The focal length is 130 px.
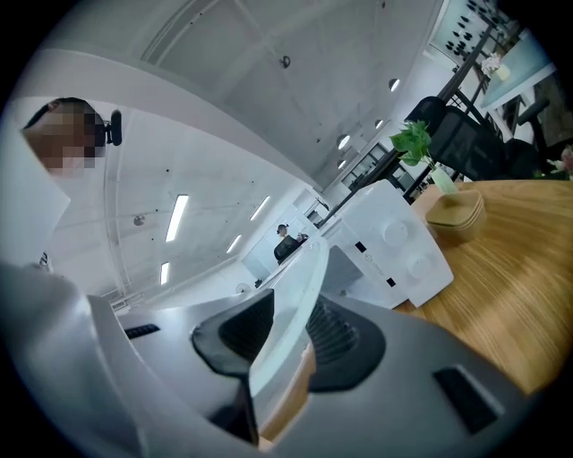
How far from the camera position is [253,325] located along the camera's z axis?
79mm

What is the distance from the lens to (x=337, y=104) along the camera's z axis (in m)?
2.529

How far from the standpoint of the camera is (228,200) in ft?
11.235

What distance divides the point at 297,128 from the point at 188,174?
2.364 metres

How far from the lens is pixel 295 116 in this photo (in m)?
2.199

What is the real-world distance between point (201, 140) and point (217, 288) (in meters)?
4.398

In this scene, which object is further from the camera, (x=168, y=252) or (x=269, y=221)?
(x=269, y=221)

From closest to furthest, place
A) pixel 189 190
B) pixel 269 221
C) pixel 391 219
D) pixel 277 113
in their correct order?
1. pixel 391 219
2. pixel 277 113
3. pixel 189 190
4. pixel 269 221

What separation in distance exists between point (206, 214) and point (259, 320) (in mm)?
3706

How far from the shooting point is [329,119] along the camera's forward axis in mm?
2865

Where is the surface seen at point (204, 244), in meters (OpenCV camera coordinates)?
(-2.725, 0.606, 3.876)

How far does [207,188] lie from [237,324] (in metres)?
3.272

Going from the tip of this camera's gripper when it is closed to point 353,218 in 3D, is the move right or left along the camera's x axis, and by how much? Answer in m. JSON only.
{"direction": "right", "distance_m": 0.105}

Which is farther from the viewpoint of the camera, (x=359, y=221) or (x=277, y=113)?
(x=277, y=113)

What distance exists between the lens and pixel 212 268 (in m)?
4.622

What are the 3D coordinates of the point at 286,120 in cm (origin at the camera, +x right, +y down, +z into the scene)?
(-7.8, -196.1, 214.7)

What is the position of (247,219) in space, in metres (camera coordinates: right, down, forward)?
(-1.548, -0.220, 4.784)

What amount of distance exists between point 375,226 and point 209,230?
424.8cm

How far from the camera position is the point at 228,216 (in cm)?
386.8

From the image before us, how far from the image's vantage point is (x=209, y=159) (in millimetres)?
2207

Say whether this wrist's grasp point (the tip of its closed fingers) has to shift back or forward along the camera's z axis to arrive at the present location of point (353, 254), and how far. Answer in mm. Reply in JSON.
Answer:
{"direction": "forward", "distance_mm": 125}

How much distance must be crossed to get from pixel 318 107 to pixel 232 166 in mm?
2283

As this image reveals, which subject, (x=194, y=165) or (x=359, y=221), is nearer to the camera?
(x=359, y=221)

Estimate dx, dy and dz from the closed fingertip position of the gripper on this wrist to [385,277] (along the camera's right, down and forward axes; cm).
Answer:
(18.5, 4.5, 10.8)

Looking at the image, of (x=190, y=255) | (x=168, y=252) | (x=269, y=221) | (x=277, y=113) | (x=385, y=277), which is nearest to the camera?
(x=385, y=277)

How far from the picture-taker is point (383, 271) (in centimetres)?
21.4

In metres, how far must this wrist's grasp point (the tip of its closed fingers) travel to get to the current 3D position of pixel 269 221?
5.293
